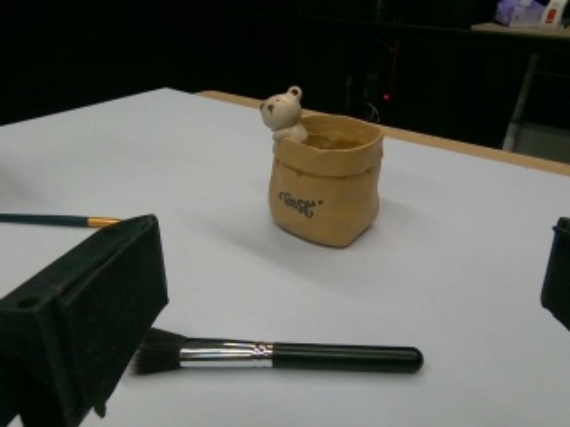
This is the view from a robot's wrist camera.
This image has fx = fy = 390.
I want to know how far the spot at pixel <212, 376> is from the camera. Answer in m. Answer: 0.193 m
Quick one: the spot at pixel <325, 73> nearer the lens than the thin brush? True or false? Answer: false
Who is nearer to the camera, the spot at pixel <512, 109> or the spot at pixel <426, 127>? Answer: the spot at pixel <512, 109>
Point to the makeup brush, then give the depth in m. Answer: <298, 354>, 0.186 m
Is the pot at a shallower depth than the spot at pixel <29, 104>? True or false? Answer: true
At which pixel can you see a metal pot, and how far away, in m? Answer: no metal pot visible
